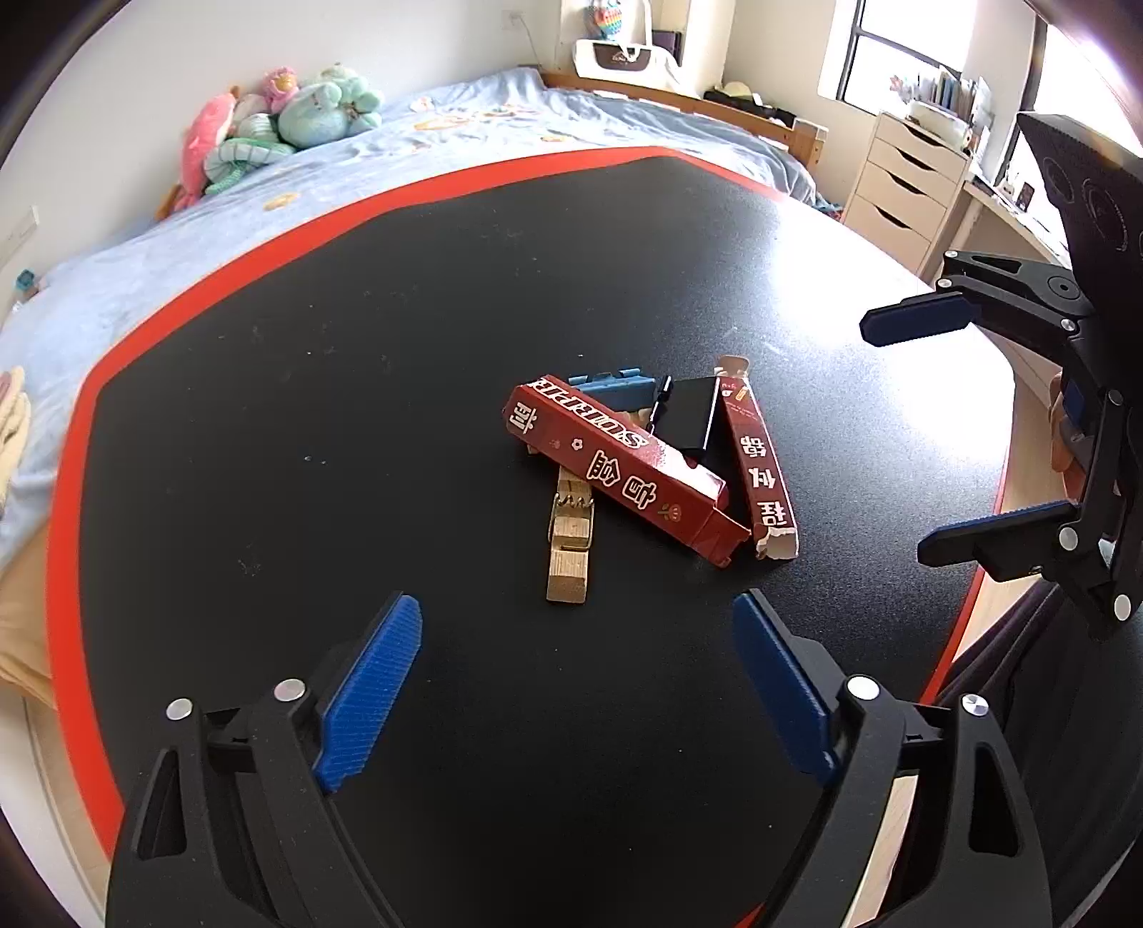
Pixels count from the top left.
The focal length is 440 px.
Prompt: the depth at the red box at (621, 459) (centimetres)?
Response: 14.3 cm

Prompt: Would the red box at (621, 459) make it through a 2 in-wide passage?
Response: Yes

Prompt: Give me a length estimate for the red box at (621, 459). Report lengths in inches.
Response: 3.7 in

